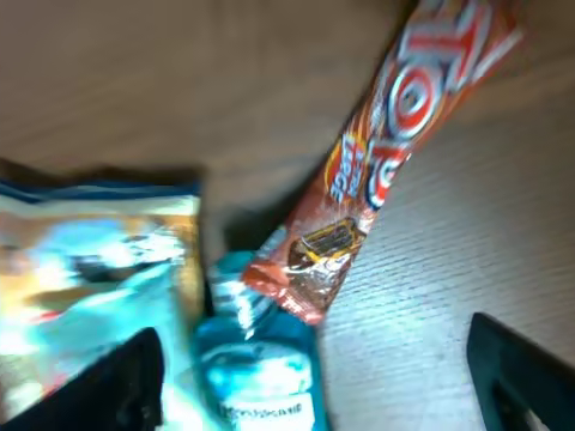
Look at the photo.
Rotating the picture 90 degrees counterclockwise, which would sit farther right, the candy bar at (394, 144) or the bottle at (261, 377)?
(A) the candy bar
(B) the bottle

(B) the bottle

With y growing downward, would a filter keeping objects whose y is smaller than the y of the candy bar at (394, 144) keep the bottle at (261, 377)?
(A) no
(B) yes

(A) no

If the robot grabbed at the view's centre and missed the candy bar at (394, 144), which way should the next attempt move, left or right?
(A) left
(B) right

(B) right

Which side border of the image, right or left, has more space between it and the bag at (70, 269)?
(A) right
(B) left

(A) right

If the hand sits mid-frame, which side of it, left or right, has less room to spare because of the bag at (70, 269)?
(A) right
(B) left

(B) left

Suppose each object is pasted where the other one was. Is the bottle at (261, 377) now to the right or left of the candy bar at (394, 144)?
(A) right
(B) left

(A) right

